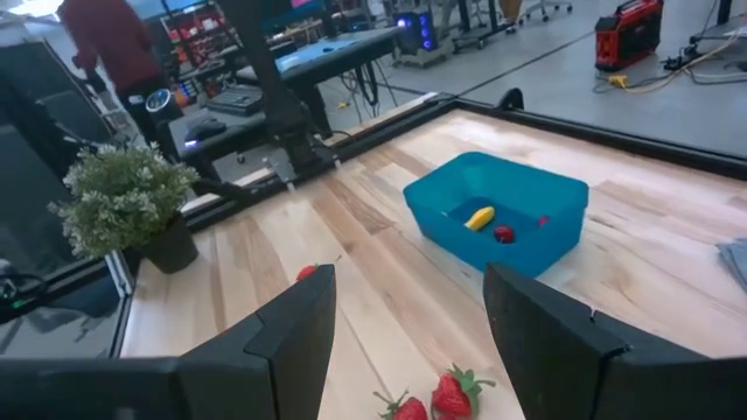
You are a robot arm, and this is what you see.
Q1. Turn the image a quarter turn anticlockwise: which of the red strawberry-like berry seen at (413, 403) or the red cherry seen at (507, 232) is then nearer the right-hand edge?
A1. the red strawberry-like berry

Q2. Assuming x increases rightward, does the red cherry seen at (507, 232) have a smaller x-coordinate than the image's centre pixel?
A2. no

